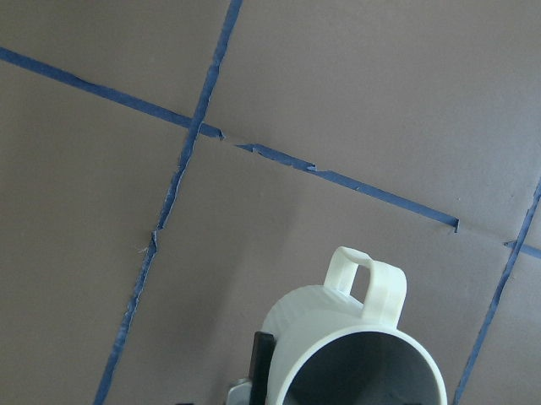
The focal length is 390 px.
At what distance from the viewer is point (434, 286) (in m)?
0.444

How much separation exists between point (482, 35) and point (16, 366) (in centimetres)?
56.6

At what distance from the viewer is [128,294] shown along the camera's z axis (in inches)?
14.55

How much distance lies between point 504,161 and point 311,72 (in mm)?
246

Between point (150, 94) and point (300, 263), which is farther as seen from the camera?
point (300, 263)

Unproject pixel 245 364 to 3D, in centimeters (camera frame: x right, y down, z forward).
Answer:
(-2.6, 16.4, 40.4)

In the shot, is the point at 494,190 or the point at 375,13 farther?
the point at 494,190

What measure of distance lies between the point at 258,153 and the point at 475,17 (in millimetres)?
274

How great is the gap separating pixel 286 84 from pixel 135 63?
0.138 meters

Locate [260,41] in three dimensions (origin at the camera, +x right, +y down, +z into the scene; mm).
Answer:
(-10, -153, 367)

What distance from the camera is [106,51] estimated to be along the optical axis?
1.113 ft

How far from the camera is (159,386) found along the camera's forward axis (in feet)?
1.271

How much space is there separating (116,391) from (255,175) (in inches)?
9.76

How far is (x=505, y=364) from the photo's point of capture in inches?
18.94

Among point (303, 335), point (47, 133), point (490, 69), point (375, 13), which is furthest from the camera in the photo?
point (490, 69)

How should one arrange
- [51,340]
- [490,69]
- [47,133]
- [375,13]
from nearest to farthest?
[47,133]
[51,340]
[375,13]
[490,69]

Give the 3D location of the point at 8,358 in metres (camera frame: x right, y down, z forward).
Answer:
(-0.237, 0.139, 0.353)

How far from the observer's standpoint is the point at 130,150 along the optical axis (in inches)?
13.94

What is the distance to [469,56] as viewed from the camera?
417 millimetres

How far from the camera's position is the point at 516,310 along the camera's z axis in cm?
47.5

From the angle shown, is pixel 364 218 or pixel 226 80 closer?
pixel 226 80

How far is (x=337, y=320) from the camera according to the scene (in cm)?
21.0

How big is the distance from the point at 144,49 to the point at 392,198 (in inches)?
11.16
